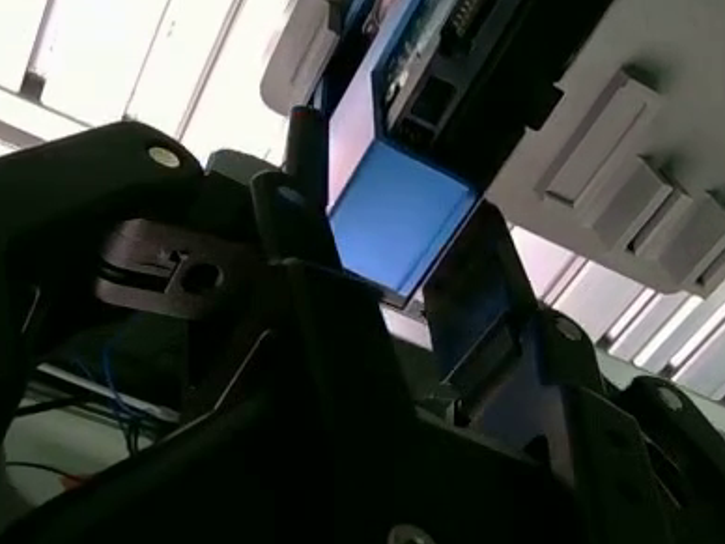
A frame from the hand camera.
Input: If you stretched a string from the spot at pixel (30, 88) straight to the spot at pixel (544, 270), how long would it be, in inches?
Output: 9.0 in
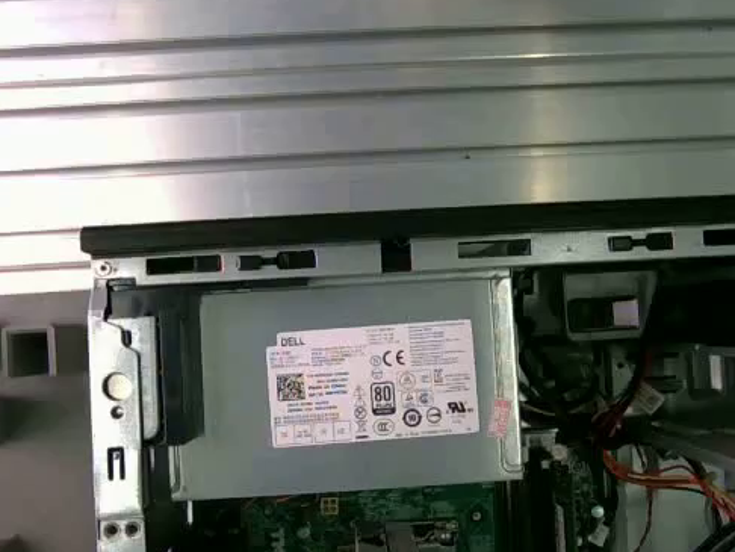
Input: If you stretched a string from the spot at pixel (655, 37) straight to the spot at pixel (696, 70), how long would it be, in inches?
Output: 1.4 in
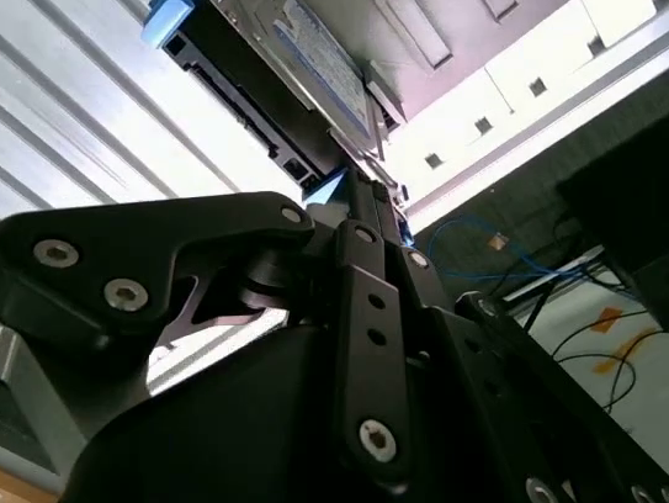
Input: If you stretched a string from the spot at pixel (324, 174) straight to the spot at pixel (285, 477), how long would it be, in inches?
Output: 4.8 in
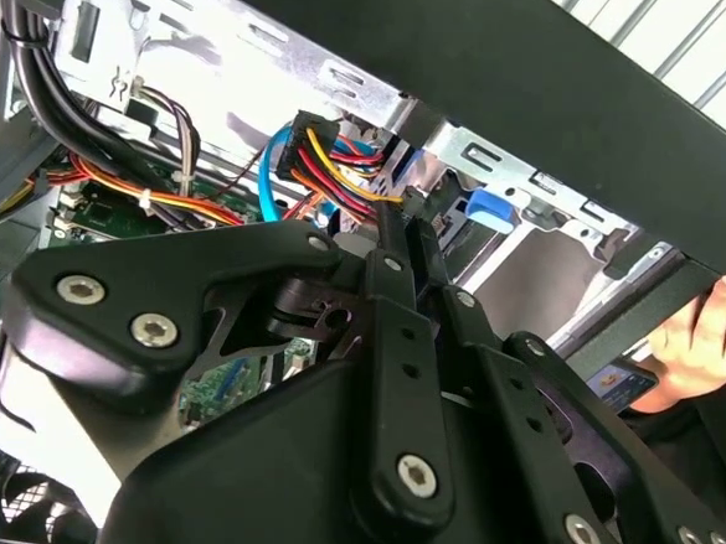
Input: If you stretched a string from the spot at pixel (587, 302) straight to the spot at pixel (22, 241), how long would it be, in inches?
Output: 13.6 in
